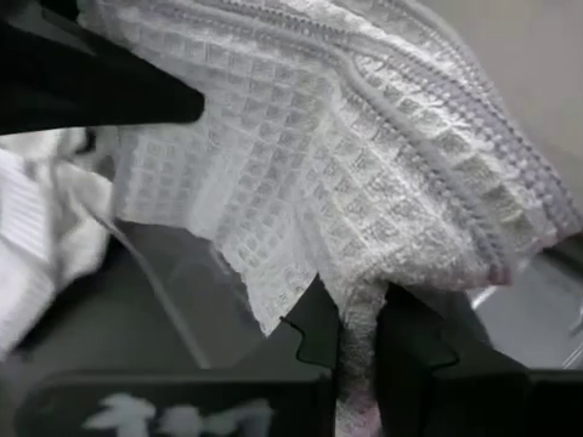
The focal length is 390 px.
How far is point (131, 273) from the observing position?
33.3 centimetres

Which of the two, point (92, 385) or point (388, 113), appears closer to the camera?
point (92, 385)

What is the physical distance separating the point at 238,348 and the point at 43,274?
183 mm

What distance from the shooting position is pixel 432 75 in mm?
91

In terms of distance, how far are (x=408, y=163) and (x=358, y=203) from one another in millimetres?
14

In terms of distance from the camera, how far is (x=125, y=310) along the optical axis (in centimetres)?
31.9

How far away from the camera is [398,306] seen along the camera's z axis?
0.079 meters

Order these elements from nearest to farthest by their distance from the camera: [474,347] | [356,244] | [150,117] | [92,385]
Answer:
[92,385] < [474,347] < [356,244] < [150,117]

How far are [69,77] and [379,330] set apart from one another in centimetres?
12.5

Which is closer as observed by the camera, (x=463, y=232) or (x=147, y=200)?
(x=463, y=232)

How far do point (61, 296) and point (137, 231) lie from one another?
0.294ft

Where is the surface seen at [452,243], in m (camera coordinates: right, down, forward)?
(0.033, 0.005, 0.078)

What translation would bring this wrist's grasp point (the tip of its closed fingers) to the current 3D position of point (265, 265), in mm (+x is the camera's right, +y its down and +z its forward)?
(-24, -4, 21)

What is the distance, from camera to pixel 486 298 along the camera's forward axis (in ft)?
0.692

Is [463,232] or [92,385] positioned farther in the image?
[463,232]

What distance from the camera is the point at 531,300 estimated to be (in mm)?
201

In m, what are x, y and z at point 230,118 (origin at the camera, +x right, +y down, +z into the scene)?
(-0.021, -0.035, 0.139)

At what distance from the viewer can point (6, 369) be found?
342 millimetres

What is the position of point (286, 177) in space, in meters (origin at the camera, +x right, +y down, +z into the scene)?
(-0.002, -0.013, 0.128)

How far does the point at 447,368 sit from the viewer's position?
0.184 feet

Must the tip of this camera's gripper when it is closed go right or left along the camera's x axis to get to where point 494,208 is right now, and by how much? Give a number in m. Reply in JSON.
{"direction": "right", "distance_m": 0.027}

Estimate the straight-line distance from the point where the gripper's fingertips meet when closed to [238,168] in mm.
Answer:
59

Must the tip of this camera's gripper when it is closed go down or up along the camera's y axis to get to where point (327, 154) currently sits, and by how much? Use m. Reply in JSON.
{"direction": "up", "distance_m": 0.035}

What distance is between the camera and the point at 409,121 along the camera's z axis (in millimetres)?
86

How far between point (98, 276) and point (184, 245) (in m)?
0.087

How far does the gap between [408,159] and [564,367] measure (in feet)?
0.557

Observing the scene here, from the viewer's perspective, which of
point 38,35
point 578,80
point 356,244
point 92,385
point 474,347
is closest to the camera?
point 92,385
